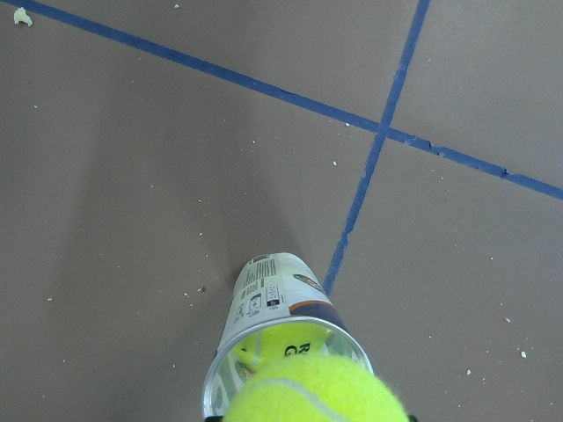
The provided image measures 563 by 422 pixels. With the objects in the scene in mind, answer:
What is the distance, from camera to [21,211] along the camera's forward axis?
369 mm

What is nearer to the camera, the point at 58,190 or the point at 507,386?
the point at 58,190

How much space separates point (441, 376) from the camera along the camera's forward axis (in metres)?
0.396

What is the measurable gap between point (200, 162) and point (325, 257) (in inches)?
5.70

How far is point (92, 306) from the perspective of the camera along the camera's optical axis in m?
0.376

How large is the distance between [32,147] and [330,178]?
27.0cm

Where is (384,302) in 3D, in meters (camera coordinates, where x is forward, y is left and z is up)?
(0.388, -0.098, -0.085)

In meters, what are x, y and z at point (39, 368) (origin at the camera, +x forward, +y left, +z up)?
(0.378, 0.225, -0.144)

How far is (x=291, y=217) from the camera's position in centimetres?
37.9

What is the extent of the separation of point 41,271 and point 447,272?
0.377m

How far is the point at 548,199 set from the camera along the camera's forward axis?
0.391 metres

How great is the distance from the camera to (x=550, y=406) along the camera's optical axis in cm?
40.5

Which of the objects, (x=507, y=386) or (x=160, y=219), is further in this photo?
(x=507, y=386)

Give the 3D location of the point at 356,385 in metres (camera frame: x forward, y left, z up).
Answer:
(0.147, -0.027, -0.062)

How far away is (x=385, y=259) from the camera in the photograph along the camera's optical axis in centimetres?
38.6

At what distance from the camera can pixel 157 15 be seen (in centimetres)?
36.3

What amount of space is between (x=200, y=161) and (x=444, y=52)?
0.807ft

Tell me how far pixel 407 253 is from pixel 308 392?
269 millimetres

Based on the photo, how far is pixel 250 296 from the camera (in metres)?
0.245

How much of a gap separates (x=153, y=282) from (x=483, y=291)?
1.025 feet
